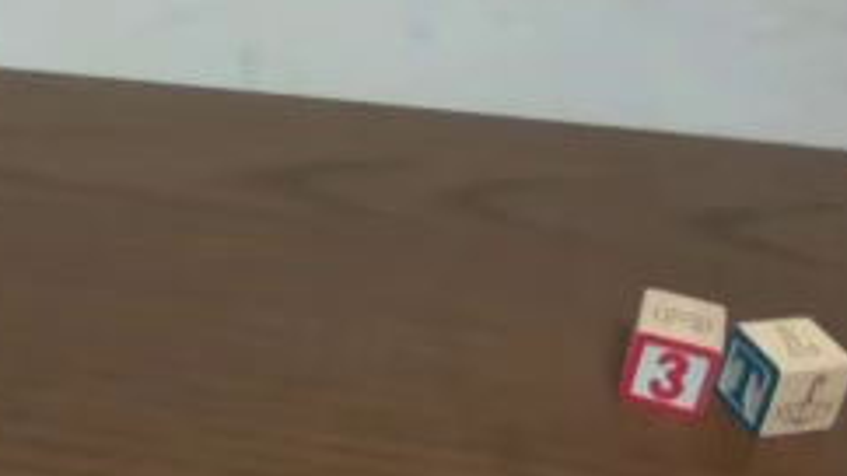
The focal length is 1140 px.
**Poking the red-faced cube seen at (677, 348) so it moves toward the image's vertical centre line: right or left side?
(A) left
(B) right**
(B)

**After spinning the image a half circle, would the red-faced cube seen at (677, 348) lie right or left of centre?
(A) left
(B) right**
(A)

